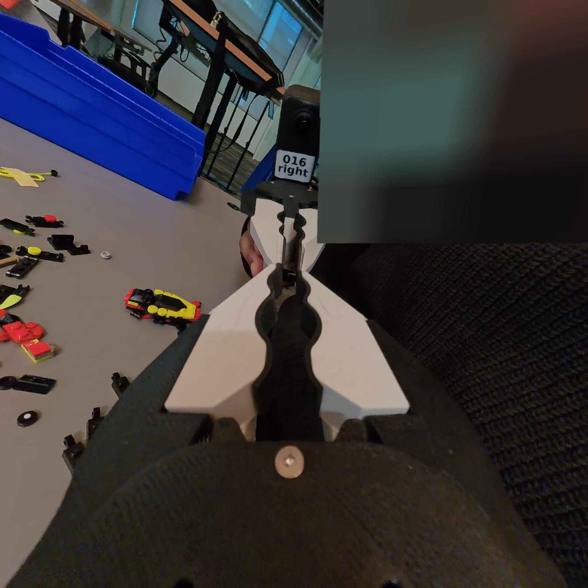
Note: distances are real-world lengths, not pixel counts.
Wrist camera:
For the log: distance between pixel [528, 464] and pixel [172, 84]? 630.5 cm
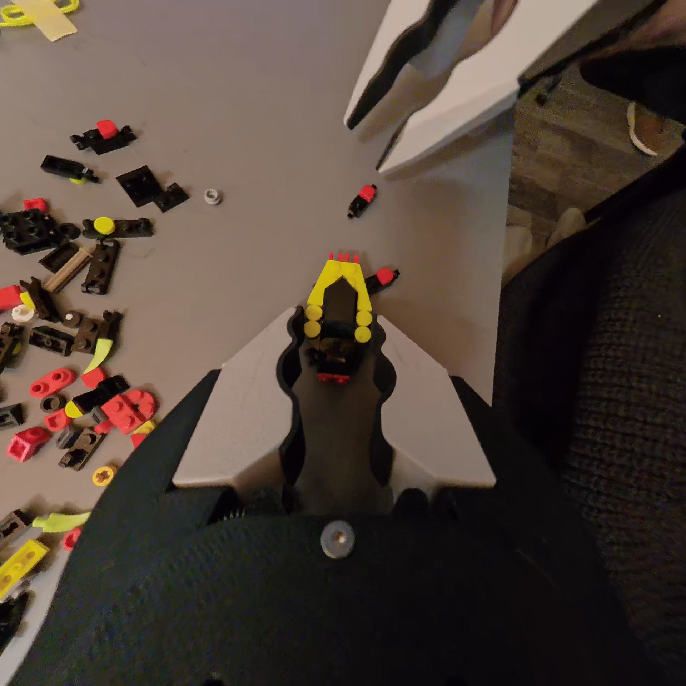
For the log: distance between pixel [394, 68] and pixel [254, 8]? 13.6 cm
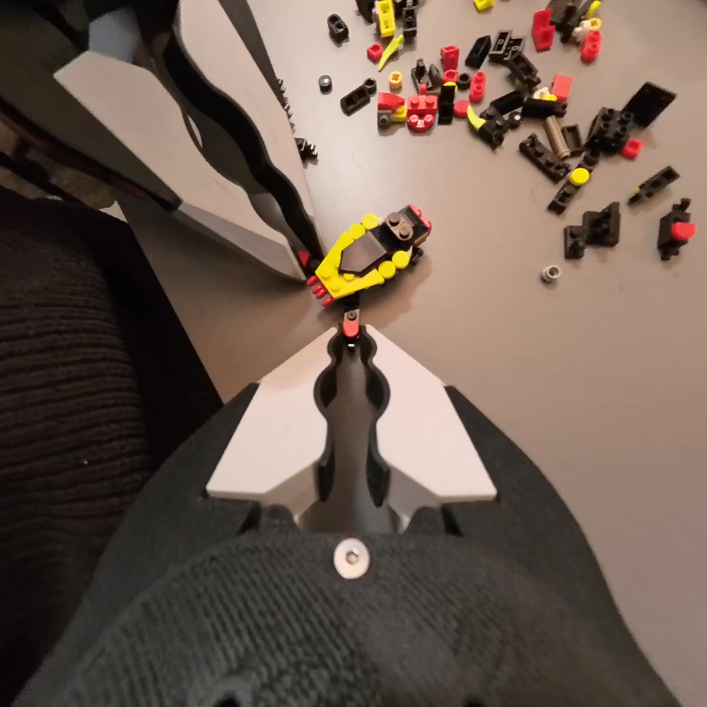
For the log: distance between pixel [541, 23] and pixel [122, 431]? 29.8 cm
